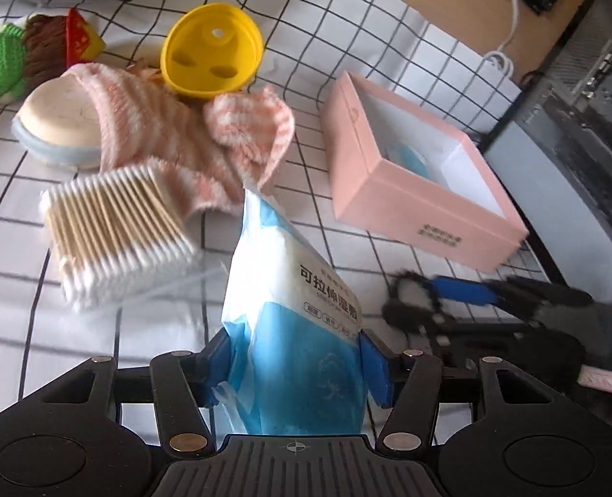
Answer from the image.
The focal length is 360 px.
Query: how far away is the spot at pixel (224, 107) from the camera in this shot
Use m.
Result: Estimated at 0.258 m.
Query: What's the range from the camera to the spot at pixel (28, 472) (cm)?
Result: That's 4.1 cm.
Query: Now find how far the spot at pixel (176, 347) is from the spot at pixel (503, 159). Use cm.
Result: That's roughly 52.6 cm.
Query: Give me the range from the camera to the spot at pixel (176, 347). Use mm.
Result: Looks like 164 mm.
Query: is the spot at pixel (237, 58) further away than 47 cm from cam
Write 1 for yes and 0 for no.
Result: 0
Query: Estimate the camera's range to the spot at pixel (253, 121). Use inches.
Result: Somewhere near 10.6 in.
